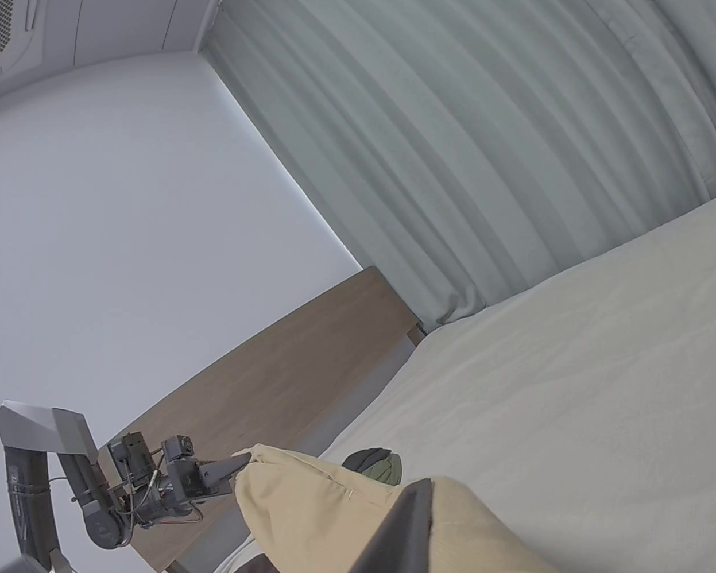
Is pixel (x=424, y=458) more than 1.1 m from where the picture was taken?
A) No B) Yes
A
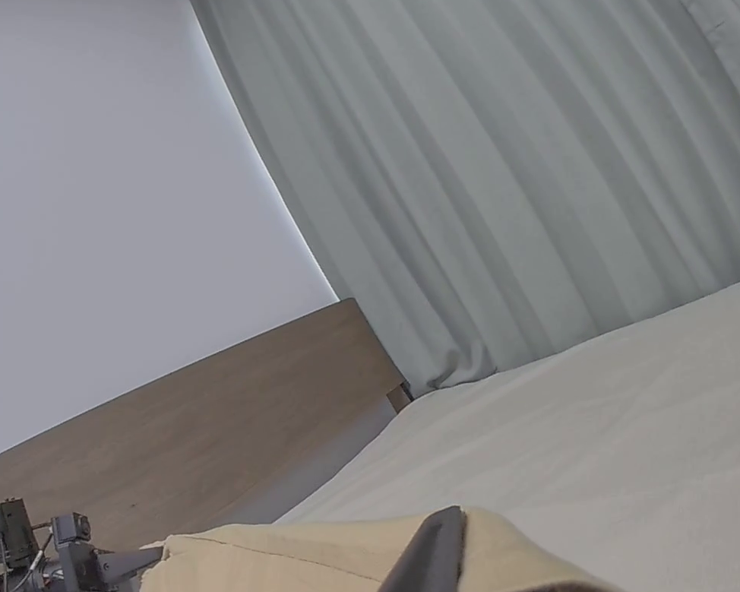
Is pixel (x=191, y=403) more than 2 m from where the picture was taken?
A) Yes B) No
B
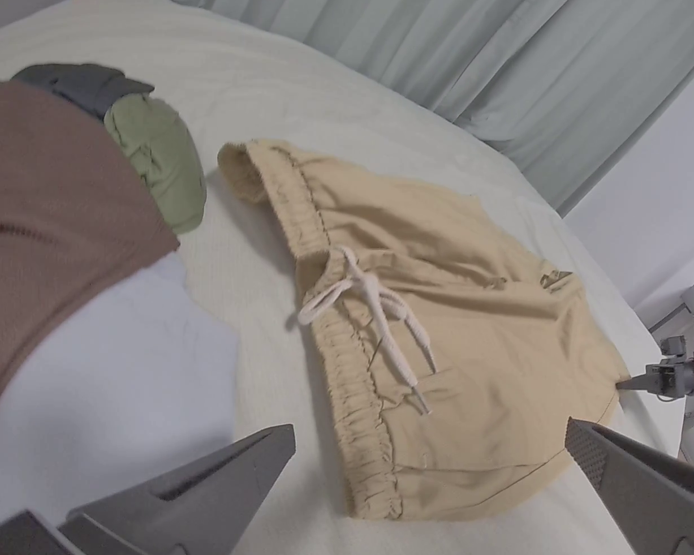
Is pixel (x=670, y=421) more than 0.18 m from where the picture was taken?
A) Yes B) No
A
